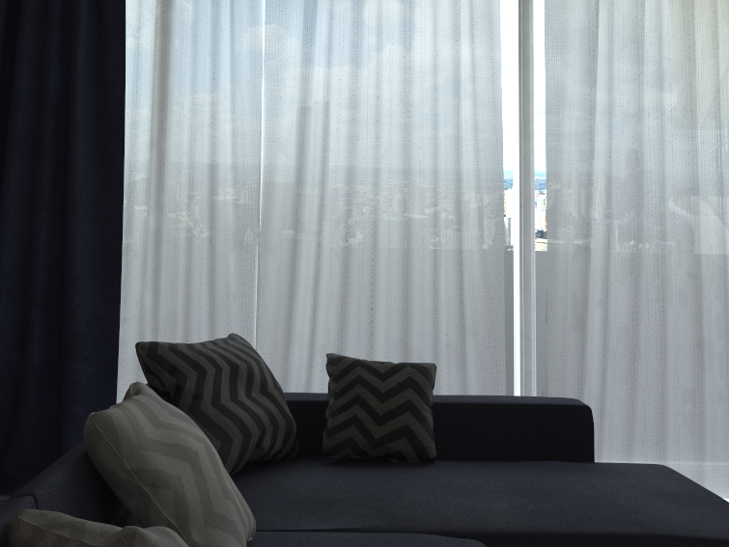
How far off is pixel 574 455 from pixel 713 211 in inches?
55.2

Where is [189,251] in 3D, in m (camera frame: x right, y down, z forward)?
(-0.78, -0.10, 3.80)

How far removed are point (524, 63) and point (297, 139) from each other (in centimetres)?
114

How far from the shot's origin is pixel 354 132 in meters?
3.81

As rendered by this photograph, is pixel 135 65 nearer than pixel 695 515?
No

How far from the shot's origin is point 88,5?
371 centimetres

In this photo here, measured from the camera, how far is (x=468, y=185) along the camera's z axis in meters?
3.91

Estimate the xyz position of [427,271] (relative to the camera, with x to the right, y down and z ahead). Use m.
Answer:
(0.28, -0.01, 3.90)

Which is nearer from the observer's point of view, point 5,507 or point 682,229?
point 5,507

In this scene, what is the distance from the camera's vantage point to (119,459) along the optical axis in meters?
1.79

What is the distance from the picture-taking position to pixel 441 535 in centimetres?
239

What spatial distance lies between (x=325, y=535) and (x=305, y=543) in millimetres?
110

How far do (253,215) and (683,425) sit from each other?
2.12 m

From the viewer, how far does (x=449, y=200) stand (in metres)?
3.89

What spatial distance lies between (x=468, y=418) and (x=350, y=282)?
2.92ft

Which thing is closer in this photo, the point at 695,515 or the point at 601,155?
the point at 695,515

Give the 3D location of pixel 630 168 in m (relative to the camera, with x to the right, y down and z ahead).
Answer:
(1.20, -0.48, 3.86)

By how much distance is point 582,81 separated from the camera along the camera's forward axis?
12.6 ft

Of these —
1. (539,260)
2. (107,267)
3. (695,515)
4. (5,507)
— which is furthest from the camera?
(539,260)

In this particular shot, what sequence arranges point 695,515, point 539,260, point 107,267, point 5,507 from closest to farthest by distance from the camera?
1. point 5,507
2. point 695,515
3. point 107,267
4. point 539,260

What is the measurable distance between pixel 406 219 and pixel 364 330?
531 mm

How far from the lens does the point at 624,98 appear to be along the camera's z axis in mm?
3894

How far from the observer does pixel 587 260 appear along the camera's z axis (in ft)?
12.5
